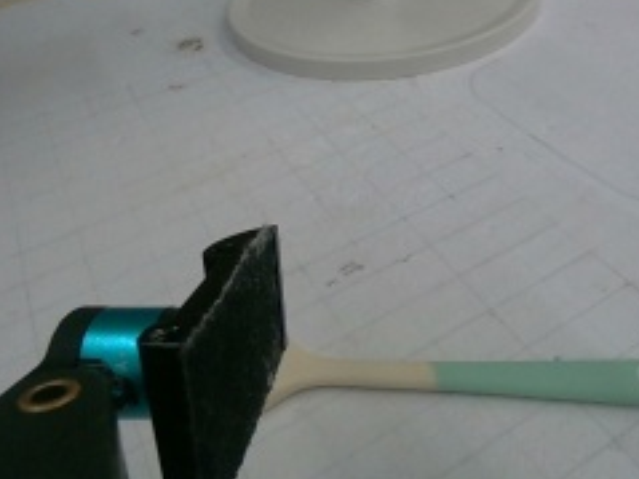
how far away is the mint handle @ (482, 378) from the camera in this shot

17.2 cm

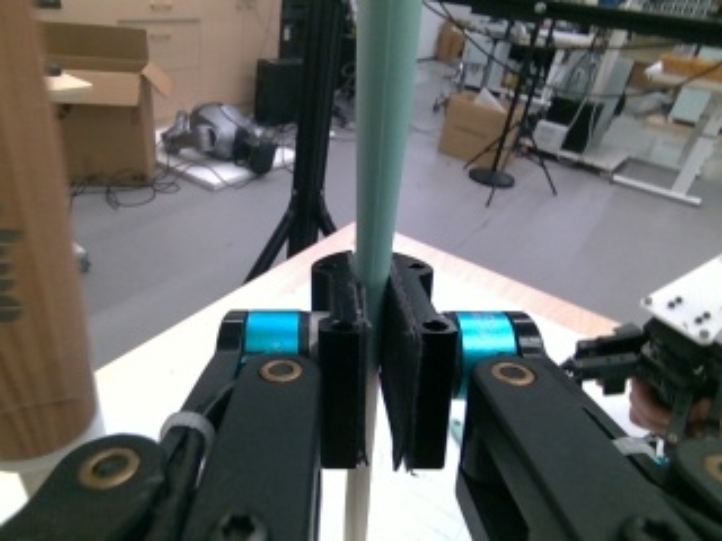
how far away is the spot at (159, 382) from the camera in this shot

48.6 cm

